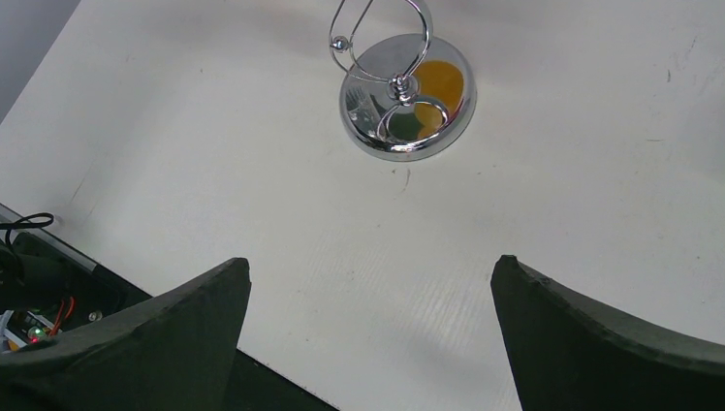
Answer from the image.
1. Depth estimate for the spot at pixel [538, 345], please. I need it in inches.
Roughly 4.2in from the viewpoint.
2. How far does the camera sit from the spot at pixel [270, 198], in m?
The camera is 0.470m from the spot at pixel [270, 198].
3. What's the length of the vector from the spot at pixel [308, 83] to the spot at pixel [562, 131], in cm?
Estimated: 28.7cm.
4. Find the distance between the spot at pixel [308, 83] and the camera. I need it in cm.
50.3cm.
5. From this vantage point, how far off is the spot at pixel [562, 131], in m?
Maybe 0.402m.
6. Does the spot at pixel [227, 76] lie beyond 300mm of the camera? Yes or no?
Yes.
